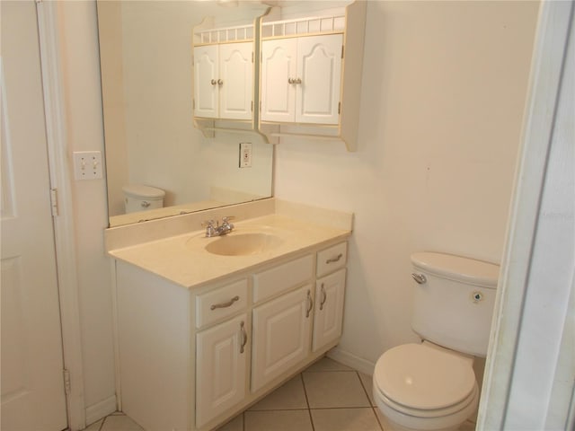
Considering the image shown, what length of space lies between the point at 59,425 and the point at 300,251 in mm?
1344

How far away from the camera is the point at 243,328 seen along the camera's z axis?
187cm

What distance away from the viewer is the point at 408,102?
213 cm

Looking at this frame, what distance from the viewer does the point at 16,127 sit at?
1604 mm

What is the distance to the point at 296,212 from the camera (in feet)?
8.71

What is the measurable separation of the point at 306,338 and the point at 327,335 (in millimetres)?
211

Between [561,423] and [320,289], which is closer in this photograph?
[561,423]

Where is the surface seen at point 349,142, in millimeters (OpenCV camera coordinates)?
(332, -389, 2264)

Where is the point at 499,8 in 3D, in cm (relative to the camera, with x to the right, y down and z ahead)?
(90, -88, 181)

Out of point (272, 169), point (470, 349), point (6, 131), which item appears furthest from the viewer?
point (272, 169)

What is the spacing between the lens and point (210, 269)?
1758 mm

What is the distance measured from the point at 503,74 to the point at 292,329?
1.53 metres

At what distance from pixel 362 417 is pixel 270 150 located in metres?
1.60

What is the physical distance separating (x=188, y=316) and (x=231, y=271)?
25 cm

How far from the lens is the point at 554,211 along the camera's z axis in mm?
409

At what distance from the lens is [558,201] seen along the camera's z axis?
0.41 metres

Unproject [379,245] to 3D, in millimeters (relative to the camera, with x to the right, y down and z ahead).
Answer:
(508, 166, 2350)

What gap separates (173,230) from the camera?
2189 millimetres

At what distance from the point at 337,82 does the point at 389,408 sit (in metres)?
1.50

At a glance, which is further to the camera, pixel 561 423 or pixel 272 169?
pixel 272 169

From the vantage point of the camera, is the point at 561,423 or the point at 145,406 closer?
the point at 561,423

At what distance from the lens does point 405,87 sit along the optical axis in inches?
83.6

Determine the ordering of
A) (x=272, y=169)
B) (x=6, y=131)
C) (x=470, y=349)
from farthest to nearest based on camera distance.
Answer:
(x=272, y=169), (x=470, y=349), (x=6, y=131)
